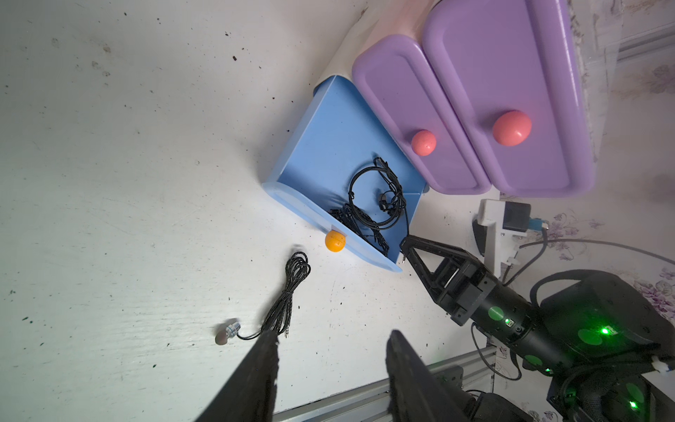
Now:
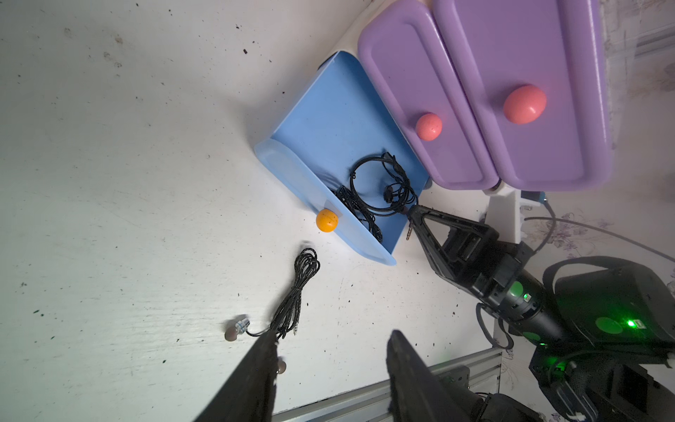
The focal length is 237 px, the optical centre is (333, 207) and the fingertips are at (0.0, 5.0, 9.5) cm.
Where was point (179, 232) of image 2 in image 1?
[169, 238]
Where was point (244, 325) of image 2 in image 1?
[234, 329]
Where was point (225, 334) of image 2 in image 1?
[216, 338]
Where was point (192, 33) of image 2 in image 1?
[181, 41]
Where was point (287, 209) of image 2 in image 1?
[278, 214]
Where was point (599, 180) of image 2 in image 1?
[584, 188]
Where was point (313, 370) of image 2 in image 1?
[305, 372]
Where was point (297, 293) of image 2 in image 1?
[288, 296]
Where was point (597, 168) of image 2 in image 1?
[581, 179]
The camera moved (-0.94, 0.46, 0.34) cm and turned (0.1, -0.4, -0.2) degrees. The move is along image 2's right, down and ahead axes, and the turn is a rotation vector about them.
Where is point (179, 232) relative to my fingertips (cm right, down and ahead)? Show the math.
Same point in image 1: (169, 238)
Lens distortion: small
With the camera's turn undone = (169, 238) rotated by (-0.1, 0.4, 0.2) degrees = (171, 238)
Parallax in x = 171 − 179 = -8 px, too small to triangulate
Depth by eye ≈ 20.7 cm
Right of the camera = (x − centre x) × depth / focal length = (179 − 333) × 20.7 / 237 = -13.5 cm
Down from the camera = (y − centre y) × depth / focal length = (232 − 207) × 20.7 / 237 = 2.2 cm
Offset = (right, down, depth) − fingertips = (-13.5, 2.2, 20.7) − (0.0, 5.0, 9.5) = (-13.5, -2.8, 11.2) cm
Is that point where the fingertips would close? no
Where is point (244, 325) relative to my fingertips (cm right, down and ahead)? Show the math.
Same point in image 1: (234, 329)
Lens distortion: small
With the camera's turn undone = (234, 329) rotated by (-0.1, 0.4, 0.2) degrees = (235, 329)
Parallax in x = 235 − 244 = -9 px, too small to triangulate
Depth by eye ≈ 23.6 cm
Right of the camera ≈ -8.9 cm
Down from the camera ≈ 11.0 cm
Offset = (right, down, depth) − fingertips = (-8.9, 11.0, 23.6) − (0.0, 5.0, 9.5) = (-8.9, 6.0, 14.1) cm
Is that point where the fingertips would close? no
